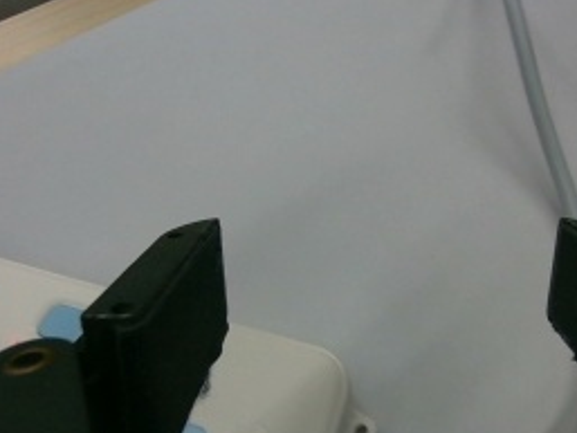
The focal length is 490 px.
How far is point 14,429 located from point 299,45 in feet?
0.879

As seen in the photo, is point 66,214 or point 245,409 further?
point 66,214

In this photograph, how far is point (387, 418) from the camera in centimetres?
16.2

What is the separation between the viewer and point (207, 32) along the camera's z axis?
0.311 metres

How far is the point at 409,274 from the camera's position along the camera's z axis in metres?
0.191

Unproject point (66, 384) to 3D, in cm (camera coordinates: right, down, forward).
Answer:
(-2.7, 2.1, 6.4)

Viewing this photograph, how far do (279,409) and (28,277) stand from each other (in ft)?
0.333

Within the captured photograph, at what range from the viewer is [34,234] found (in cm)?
23.1

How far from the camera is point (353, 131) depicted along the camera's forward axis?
243 millimetres

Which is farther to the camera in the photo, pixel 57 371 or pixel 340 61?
pixel 340 61

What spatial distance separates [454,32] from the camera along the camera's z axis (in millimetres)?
286

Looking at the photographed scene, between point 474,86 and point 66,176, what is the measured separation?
214 millimetres

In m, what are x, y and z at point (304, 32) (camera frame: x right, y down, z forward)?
(0.010, -0.113, 0.300)

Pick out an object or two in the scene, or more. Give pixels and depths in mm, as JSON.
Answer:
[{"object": "power strip", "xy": [245, 393], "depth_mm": 143}]

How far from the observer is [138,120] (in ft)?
0.879

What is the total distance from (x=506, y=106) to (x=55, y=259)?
0.743ft

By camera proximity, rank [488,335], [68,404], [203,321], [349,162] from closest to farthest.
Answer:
[68,404]
[203,321]
[488,335]
[349,162]

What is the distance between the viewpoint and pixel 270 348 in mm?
150
